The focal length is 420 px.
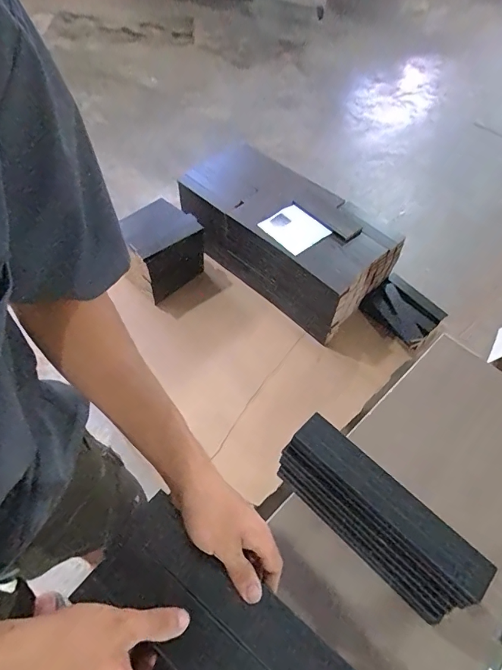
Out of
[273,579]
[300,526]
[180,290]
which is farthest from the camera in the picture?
[180,290]

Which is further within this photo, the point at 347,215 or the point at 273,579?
the point at 347,215

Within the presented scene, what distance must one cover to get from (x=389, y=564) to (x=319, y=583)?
106 mm

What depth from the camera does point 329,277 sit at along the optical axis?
1.52m

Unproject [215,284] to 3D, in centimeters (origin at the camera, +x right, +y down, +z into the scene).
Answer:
(-15.7, -22.2, 183.0)

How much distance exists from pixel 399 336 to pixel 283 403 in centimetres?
57.2

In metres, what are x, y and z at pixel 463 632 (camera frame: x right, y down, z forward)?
(0.288, 0.403, 0.566)

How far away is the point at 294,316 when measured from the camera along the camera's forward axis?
5.811 feet

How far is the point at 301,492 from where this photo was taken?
64.7 centimetres

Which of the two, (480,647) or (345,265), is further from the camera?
(345,265)

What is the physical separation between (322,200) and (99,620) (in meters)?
1.66

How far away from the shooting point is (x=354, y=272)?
157.3 cm

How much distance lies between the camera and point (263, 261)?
167.1cm

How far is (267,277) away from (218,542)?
1.39m

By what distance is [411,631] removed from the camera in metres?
0.56

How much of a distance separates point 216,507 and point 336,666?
7.32 inches

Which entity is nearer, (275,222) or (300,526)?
(300,526)

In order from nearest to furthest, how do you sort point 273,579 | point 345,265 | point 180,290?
1. point 273,579
2. point 345,265
3. point 180,290

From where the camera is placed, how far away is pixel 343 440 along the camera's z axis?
1.923 feet

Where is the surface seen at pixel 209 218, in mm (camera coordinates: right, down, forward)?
(-171, -476, 1705)

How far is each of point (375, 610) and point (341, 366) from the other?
1.18 meters

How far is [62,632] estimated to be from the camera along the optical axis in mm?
322

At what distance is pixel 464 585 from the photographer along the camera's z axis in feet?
1.60
